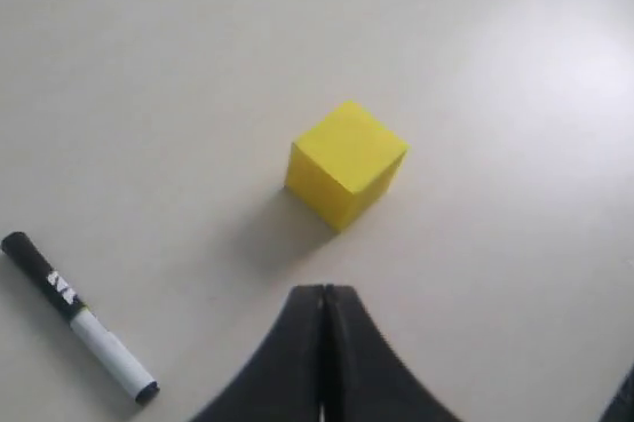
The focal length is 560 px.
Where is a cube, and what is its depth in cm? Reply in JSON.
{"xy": [346, 160], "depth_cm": 37.3}
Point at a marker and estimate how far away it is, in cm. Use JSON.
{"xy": [135, 380], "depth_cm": 33.4}
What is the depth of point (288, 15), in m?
0.530
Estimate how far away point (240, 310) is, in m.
0.376
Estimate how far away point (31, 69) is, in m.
0.457
